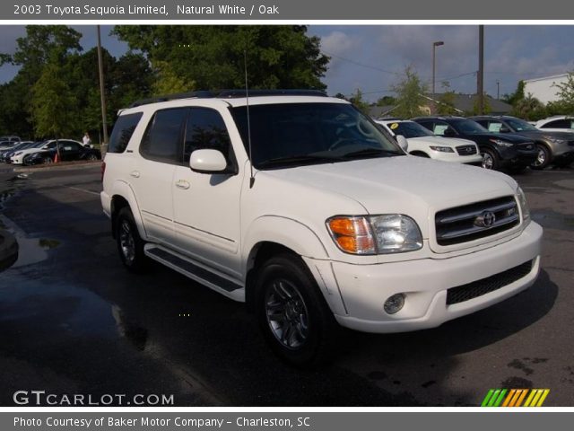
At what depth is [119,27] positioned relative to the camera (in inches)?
2085

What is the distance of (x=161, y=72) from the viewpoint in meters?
39.8

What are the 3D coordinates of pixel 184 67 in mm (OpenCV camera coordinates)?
(-7997, -11489, 42844)

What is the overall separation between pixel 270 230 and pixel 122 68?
71456mm

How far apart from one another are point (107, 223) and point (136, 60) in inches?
2583

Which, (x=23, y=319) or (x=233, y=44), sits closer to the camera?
(x=23, y=319)

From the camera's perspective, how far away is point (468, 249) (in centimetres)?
364

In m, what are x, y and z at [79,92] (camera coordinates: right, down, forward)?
(-24.29, -14.32, 64.38)

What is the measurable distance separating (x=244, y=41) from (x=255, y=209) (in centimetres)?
3983

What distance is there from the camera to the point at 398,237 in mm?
3449

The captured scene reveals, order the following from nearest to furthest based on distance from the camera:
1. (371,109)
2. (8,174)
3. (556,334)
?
1. (556,334)
2. (8,174)
3. (371,109)

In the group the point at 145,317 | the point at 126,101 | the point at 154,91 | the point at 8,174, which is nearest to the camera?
the point at 145,317

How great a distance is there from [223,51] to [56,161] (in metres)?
17.8

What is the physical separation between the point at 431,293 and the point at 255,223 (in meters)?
1.35

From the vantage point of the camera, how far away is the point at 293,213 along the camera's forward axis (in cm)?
371

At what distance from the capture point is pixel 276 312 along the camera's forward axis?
13.0ft

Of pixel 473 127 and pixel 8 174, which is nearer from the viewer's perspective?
pixel 473 127

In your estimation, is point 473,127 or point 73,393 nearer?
point 73,393

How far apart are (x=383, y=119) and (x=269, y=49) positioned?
29223mm

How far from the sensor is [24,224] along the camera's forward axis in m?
10.7

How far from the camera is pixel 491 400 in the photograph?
11.1ft

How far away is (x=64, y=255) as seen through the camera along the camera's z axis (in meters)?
7.75

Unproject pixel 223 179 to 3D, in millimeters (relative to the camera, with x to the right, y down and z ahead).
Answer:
(-513, -295, 4461)
